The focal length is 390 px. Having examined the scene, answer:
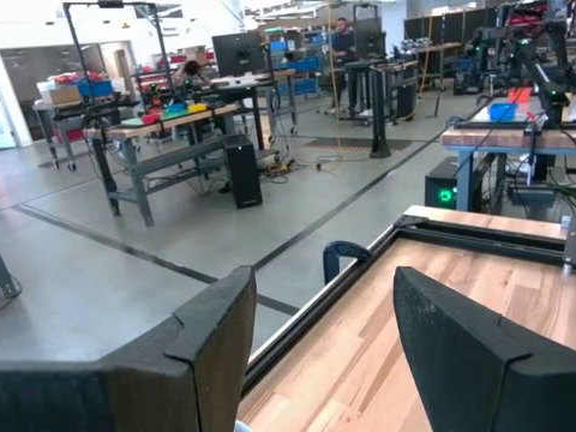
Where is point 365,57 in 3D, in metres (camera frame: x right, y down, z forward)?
(1.135, -2.330, 5.682)

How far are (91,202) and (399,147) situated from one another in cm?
371.2

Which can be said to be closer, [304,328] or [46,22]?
[304,328]

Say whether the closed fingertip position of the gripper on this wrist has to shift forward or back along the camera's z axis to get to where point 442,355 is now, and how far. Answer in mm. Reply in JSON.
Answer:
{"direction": "back", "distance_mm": 31}

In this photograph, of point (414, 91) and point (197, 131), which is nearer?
point (197, 131)

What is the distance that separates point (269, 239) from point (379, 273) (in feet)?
7.432

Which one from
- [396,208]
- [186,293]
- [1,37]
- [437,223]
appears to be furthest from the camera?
[1,37]

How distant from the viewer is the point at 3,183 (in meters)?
5.320

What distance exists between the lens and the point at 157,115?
11.087 ft

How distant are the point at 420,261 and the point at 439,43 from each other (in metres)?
5.957

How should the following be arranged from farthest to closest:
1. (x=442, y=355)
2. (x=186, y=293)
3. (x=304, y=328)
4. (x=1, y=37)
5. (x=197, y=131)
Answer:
(x=1, y=37) > (x=197, y=131) > (x=186, y=293) > (x=304, y=328) > (x=442, y=355)

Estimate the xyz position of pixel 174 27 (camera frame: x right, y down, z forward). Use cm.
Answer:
(-166.3, -277.3, 571.2)

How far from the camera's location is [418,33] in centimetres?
577.6

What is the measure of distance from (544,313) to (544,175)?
2177 mm

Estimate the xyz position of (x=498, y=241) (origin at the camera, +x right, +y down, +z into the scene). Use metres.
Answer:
(0.413, 0.051, 0.753)

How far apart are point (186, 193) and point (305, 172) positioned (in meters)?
1.333

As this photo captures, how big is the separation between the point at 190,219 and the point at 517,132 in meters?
2.748

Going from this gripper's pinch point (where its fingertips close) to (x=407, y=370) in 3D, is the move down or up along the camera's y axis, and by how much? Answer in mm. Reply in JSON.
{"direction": "down", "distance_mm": 184}

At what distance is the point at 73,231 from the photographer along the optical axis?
3.673 metres

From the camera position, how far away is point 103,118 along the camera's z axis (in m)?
3.529

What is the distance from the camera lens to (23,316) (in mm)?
2438

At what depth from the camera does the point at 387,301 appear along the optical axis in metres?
0.647

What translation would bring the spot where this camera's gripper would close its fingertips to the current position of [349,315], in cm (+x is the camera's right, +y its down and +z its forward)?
(8.9, 14.1, 52.1)

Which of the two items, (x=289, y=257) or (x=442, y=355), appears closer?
(x=442, y=355)

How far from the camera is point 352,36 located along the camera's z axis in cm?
569.4

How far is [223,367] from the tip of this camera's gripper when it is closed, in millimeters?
44

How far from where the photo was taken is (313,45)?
5832mm
